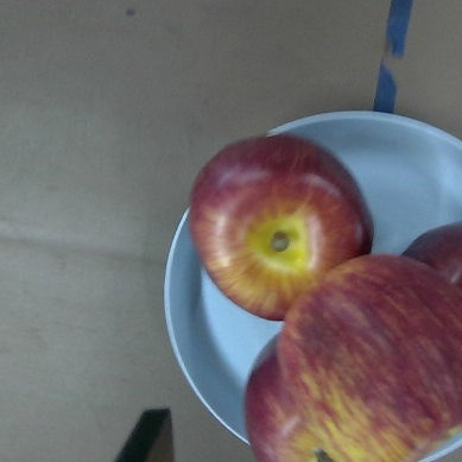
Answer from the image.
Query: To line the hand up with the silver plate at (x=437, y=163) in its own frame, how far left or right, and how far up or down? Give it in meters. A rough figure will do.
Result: 0.05 m right / 0.08 m up.
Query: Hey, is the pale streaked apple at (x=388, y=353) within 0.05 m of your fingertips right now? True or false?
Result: True.
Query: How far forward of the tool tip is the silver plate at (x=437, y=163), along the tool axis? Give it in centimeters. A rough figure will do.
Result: 11 cm.
